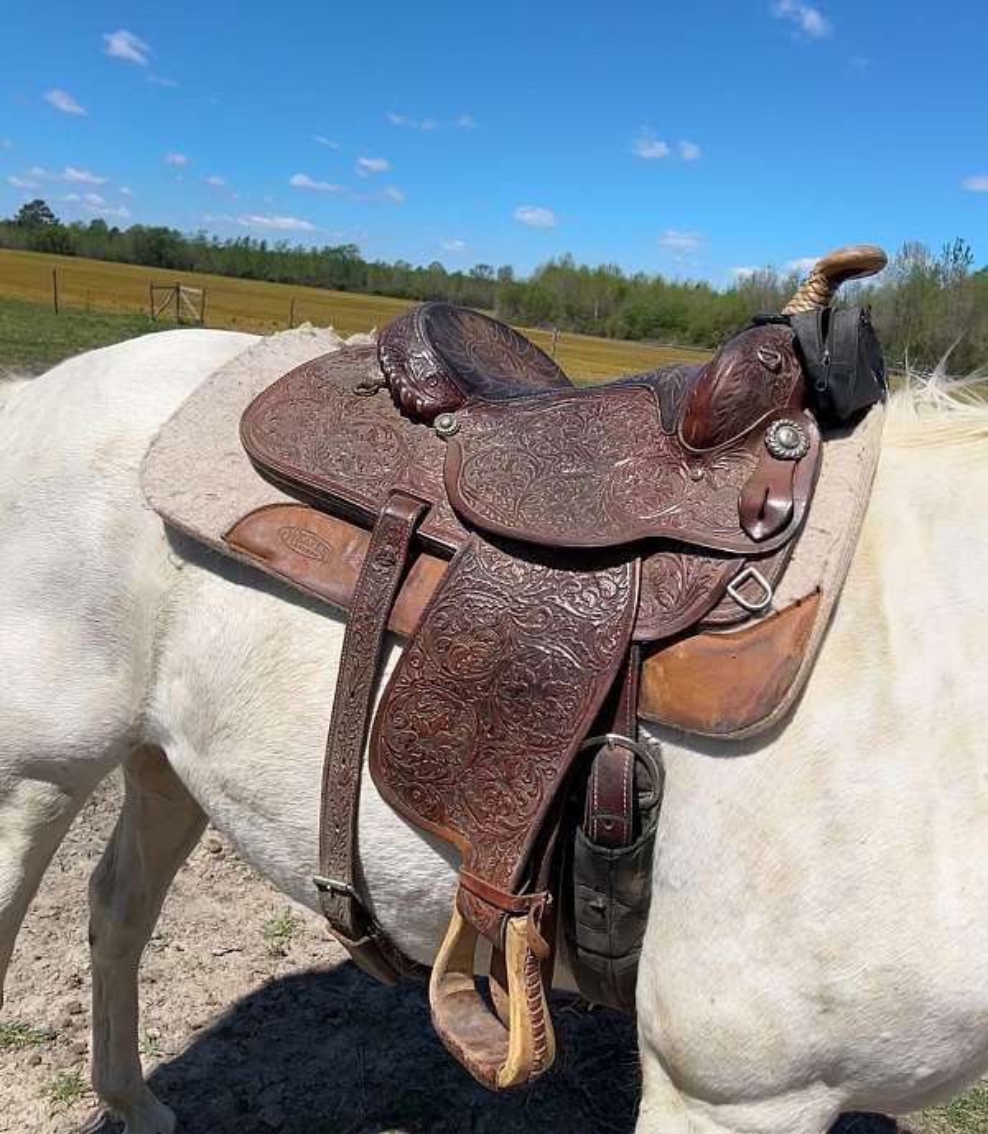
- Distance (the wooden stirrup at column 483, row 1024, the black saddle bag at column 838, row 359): 2.7 ft
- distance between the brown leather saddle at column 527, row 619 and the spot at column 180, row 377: 2.1 ft
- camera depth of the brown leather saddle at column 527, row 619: 4.4 ft
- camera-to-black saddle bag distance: 4.4 ft
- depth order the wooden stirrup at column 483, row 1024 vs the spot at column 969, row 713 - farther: the wooden stirrup at column 483, row 1024
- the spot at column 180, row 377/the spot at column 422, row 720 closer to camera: the spot at column 422, row 720
